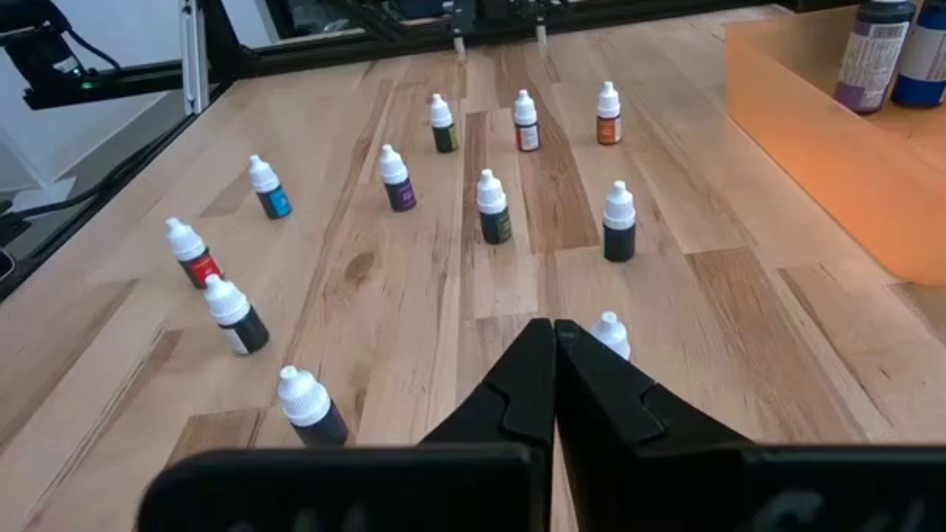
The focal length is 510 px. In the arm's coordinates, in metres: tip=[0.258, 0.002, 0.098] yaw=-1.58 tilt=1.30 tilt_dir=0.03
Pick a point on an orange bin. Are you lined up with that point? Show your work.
Orange bin: at (898, 166)
Where the gripper would land if lowered straight down: below the image
Offset right in the image ~ 0.170 m
Offset up in the image ~ 0.137 m
Image right, in the arm's axes = (cos(yaw), sin(yaw)) = (cos(-1.58), sin(-1.58)) = (-0.009, -1.000)
Image up, in the arm's axes = (-sin(yaw), cos(yaw)) = (1.000, -0.009)
Move = offset right * image right + offset up * image up = 0.170 * (-0.009, -1.000) + 0.137 * (1.000, -0.009) = (0.135, -0.171) m
Target = tip + move = (0.258, 0.002) + (0.135, -0.171) = (0.393, -0.169) m
Distance to move = sqrt(0.135**2 + (-0.171)**2) = 0.218 m
Lined up (within 0.02 m)? 0.218 >= 0.02, so no
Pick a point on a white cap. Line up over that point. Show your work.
White cap: at (304, 396)
Where the gripper would land if lowered straight down: below the image
Offset right in the image ~ -0.100 m
Offset up in the image ~ 0.052 m
Image right, in the arm's axes = (cos(yaw), sin(yaw)) = (cos(-1.58), sin(-1.58)) = (-0.009, -1.000)
Image up, in the arm's axes = (-sin(yaw), cos(yaw)) = (1.000, -0.009)
Move = offset right * image right + offset up * image up = -0.100 * (-0.009, -1.000) + 0.052 * (1.000, -0.009) = (0.053, 0.100) m
Target = tip + move = (0.258, 0.002) + (0.053, 0.100) = (0.311, 0.102) m
Distance to move = sqrt(0.053**2 + 0.100**2) = 0.113 m
Lined up before the move (within 0.02 m)? 0.113 >= 0.02, so no
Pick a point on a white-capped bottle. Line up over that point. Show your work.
White-capped bottle: at (238, 319)
Where the gripper would land if lowered straight down: below the image
Offset right in the image ~ -0.161 m
Offset up in the image ~ 0.115 m
Image right, in the arm's axes = (cos(yaw), sin(yaw)) = (cos(-1.58), sin(-1.58)) = (-0.009, -1.000)
Image up, in the arm's axes = (-sin(yaw), cos(yaw)) = (1.000, -0.009)
Move = offset right * image right + offset up * image up = -0.161 * (-0.009, -1.000) + 0.115 * (1.000, -0.009) = (0.116, 0.160) m
Target = tip + move = (0.258, 0.002) + (0.116, 0.160) = (0.374, 0.162) m
Distance to move = sqrt(0.116**2 + 0.160**2) = 0.198 m
Lined up before the move (within 0.02 m)? 0.198 >= 0.02, so no
